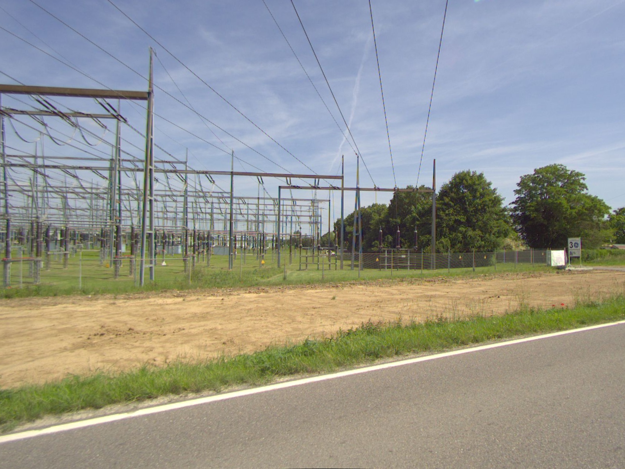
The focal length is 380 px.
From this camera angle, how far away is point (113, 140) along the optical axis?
2449 inches

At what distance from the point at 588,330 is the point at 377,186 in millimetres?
37652

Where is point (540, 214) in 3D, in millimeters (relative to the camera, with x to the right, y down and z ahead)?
(33927, -2884, 55640)

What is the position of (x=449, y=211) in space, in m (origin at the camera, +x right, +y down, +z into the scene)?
(18.54, -2.95, 51.07)

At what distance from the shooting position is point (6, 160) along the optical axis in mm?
58214

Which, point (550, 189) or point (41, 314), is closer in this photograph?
point (41, 314)

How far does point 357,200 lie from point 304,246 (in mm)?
7958

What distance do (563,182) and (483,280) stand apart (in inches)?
1696

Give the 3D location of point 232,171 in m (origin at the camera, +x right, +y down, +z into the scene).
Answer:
(-12.92, -9.77, 63.26)

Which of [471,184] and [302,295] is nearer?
[302,295]

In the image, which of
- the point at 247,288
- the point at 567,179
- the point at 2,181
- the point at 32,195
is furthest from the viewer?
the point at 2,181

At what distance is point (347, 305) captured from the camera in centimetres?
1220

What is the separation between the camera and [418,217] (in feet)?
183

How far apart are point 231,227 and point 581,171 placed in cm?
5361

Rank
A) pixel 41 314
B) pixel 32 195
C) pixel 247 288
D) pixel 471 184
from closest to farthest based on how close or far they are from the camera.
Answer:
pixel 41 314, pixel 247 288, pixel 32 195, pixel 471 184

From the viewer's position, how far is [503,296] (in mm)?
14829

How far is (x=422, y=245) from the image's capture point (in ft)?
169

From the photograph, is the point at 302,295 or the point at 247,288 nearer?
the point at 302,295

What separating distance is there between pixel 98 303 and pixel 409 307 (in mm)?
11563

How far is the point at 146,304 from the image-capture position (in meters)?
14.1

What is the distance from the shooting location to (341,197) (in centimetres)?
6305

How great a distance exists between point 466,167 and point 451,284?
38332 millimetres

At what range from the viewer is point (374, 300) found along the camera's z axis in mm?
13514
